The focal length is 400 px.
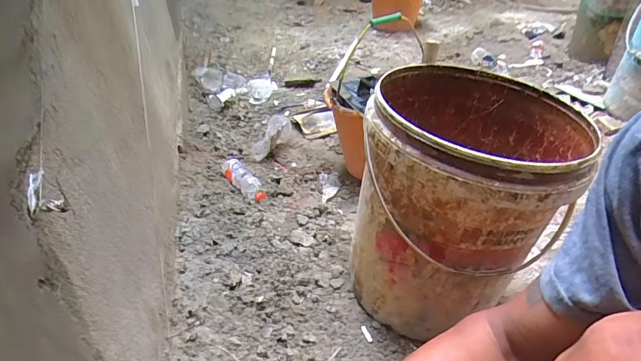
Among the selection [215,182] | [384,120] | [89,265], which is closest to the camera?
[89,265]

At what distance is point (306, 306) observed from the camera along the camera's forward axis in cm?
68.1

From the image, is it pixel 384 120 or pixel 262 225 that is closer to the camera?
pixel 384 120

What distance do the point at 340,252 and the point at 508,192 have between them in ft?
1.376

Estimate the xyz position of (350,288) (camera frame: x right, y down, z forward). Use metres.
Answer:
(0.054, 0.196, 0.729)

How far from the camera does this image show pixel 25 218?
281 mm

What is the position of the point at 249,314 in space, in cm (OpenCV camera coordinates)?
(-11.1, 21.1, 62.9)

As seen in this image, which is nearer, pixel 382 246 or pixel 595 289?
pixel 595 289

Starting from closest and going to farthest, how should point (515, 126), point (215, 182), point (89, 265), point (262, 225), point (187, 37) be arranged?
point (89, 265) < point (515, 126) < point (262, 225) < point (215, 182) < point (187, 37)

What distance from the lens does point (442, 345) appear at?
39.5 centimetres

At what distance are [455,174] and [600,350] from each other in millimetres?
241

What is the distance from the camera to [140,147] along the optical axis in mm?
623

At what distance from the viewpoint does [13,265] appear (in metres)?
0.257

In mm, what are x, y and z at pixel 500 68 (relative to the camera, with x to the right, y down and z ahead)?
(668, -416, 1494)

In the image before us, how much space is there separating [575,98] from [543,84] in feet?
0.510

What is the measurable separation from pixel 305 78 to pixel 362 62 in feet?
0.886

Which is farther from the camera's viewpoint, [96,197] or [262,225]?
[262,225]

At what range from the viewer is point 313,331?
0.649 m

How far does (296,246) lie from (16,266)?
0.565m

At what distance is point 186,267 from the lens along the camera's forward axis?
0.691m

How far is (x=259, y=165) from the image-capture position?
112.7 centimetres

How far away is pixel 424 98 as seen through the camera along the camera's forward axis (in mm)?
677

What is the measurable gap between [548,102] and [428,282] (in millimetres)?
325
